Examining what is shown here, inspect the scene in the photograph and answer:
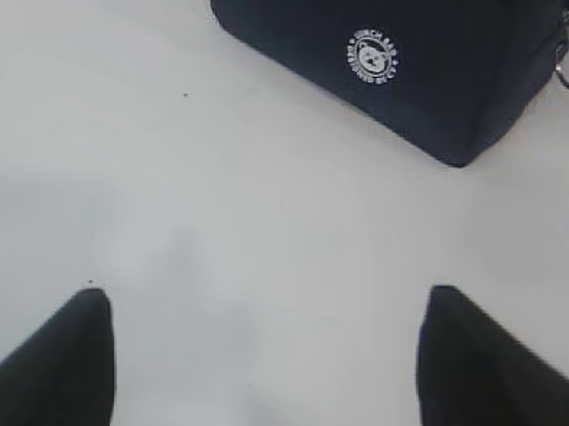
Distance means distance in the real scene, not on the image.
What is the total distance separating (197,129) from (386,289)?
15.6 centimetres

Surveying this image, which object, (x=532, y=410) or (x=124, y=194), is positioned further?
(x=124, y=194)

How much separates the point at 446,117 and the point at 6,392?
1.158 ft

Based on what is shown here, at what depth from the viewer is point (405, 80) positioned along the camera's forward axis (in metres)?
0.406

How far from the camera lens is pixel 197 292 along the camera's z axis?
0.386 metres

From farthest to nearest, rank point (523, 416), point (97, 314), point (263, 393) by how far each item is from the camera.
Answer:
point (263, 393)
point (97, 314)
point (523, 416)

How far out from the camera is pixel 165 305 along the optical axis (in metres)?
0.382

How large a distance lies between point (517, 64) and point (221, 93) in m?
0.187

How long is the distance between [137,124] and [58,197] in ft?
0.227

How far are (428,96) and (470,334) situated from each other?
0.319 m

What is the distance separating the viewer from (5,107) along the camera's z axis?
456 mm

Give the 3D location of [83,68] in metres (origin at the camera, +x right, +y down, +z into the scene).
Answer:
(-0.138, -0.099, 0.476)

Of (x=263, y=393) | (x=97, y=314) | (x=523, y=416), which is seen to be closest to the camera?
(x=523, y=416)

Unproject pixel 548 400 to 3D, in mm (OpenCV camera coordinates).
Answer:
(30, 21, 86)

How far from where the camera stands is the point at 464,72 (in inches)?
14.93

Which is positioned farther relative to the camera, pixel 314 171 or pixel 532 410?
pixel 314 171

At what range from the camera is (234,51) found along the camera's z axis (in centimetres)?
48.5

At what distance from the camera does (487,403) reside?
0.091m

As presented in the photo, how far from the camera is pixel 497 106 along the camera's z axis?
39.3 centimetres

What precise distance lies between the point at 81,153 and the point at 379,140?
186 millimetres

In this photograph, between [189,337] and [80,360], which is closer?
[80,360]

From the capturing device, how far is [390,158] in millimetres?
435

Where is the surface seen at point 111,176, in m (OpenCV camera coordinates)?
(-0.105, -0.022, 0.427)
